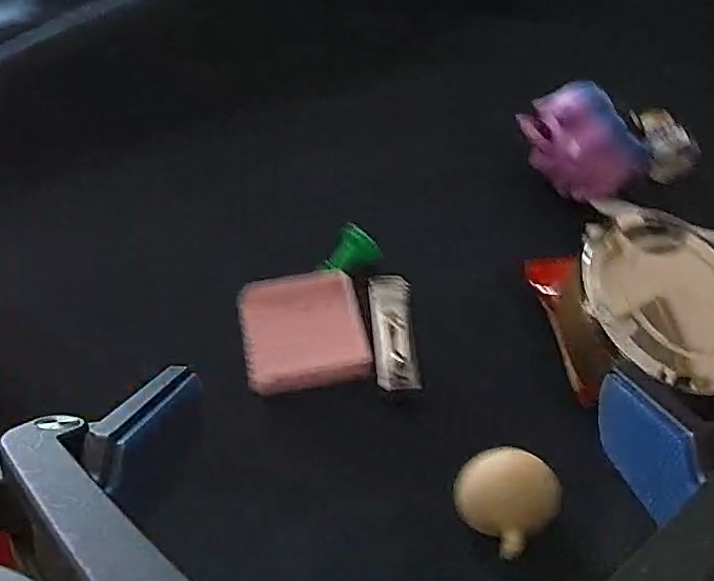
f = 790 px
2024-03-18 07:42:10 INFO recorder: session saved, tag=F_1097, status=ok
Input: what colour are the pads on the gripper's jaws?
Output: blue
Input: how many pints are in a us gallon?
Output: 8 pints
Input: What depth does the camera see the pink ribbed block at column 304, row 346 at? Measure in millimetres.
Output: around 287 millimeters
Input: what is distance of the purple toy at column 583, row 146 to the camera
Measure in millimetres.
Output: around 309 millimeters
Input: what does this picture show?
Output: a gripper with two open jaws is over a dark surface with a handful of small, mixed objects scattered on it.
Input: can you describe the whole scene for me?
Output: a pair of gripper jaws reaches in from the bottom corners over a black surface. near the middle there's a pink block with a green cup-like piece and a slim shiny wrapper beside it, and a round tan object sits closer to the front. on the right are a purple and blue item, a clear round plastic piece and something in red and brown packaging, all a bit blurry.
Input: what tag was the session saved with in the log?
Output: the session was saved with the tag F_1097.
Input: What depth would a depth sensor at the camera report for the spot at column 393, row 346? Measure in millimetres.
Output: around 284 millimeters
